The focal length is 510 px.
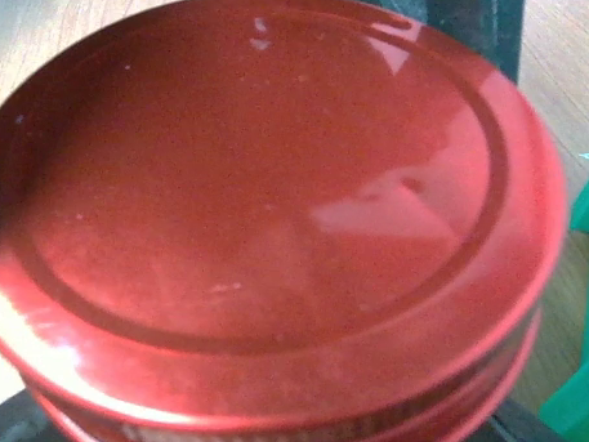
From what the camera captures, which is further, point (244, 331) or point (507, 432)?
point (507, 432)

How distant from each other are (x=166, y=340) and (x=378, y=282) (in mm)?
19

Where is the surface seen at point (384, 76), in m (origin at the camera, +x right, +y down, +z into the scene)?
(0.011, -0.018, 0.062)

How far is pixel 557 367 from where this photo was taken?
0.17m

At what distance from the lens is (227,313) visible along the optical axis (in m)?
0.04

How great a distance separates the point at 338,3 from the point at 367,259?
42 mm

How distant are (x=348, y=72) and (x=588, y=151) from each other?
0.21 meters

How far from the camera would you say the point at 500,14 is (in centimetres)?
6.3

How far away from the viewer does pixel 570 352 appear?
0.17 m

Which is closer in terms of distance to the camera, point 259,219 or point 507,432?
point 259,219

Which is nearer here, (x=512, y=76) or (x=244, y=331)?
(x=244, y=331)

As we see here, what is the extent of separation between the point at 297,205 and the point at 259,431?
0.85 inches

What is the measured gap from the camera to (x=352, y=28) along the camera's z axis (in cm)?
6.8

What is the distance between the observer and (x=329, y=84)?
6.1cm

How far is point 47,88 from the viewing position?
0.06m

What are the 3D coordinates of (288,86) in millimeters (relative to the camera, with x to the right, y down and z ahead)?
(-1, -16, 61)

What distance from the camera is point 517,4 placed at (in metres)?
0.06

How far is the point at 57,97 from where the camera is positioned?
0.06 metres

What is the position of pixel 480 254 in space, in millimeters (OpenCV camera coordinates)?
(17, 3, 47)

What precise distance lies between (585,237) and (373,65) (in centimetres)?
17.2
